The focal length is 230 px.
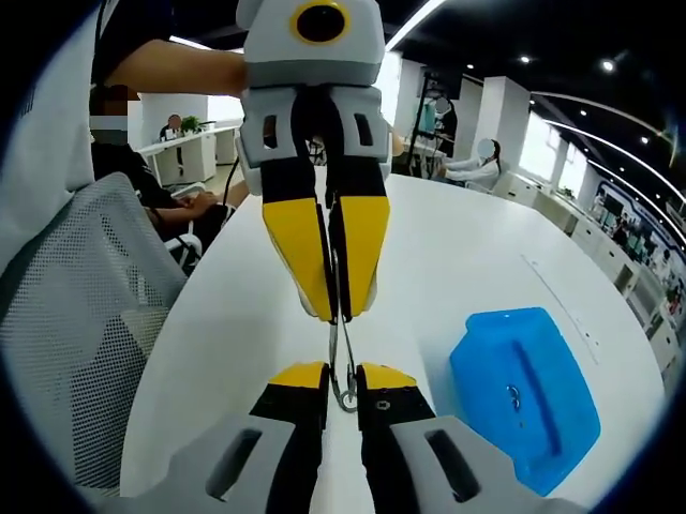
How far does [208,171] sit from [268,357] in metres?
3.58

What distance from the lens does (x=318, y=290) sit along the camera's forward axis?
0.08 metres

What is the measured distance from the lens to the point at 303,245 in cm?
8.1

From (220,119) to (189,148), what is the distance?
1.62 meters

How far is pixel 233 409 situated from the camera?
125 mm

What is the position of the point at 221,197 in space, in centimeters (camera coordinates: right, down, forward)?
(-44.1, -23.0, 69.9)

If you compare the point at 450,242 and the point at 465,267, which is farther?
the point at 450,242

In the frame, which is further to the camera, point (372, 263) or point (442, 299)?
point (442, 299)

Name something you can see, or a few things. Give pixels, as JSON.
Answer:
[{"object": "mesh chair", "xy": [65, 322]}, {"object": "small metal ring", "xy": [345, 402]}]

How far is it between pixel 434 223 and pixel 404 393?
40.4 centimetres

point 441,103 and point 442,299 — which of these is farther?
point 441,103

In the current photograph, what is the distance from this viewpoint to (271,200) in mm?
81

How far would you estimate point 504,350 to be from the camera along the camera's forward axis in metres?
0.19

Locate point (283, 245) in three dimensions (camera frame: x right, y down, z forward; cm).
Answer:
(-2.2, -0.6, 8.0)

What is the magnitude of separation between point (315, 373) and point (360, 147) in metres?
0.10

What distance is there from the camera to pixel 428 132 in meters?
1.58

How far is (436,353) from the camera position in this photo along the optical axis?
7.38 inches

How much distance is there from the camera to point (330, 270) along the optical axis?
86 mm
